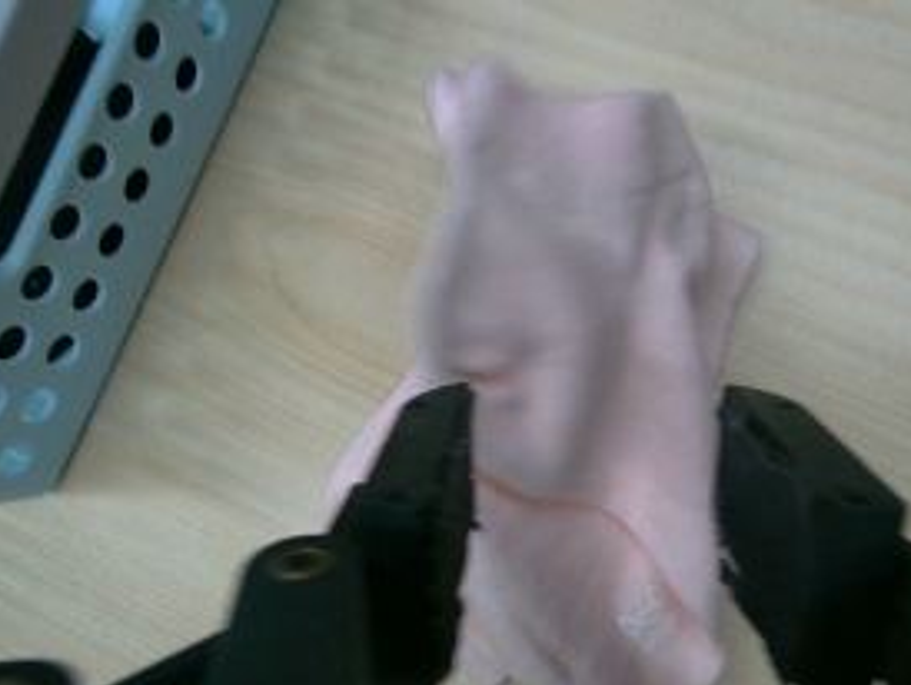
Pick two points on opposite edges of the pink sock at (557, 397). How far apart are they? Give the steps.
Actual size ~ 13.8 cm
Opposite edges: (507, 676), (611, 97)
Size in the image = sqrt((611 - 507)**2 + (676 - 97)**2) = 588 px
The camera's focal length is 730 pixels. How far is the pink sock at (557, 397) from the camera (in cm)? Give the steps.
Distance = focal length * actual size / size in the image = 730 * 13.8 / 588 = 17.1 cm
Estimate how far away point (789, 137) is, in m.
0.180
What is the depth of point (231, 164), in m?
0.199
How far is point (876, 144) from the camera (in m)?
0.177
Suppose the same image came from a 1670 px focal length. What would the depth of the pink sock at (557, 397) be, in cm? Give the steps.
Distance = focal length * actual size / size in the image = 1670 * 13.8 / 588 = 39.2 cm
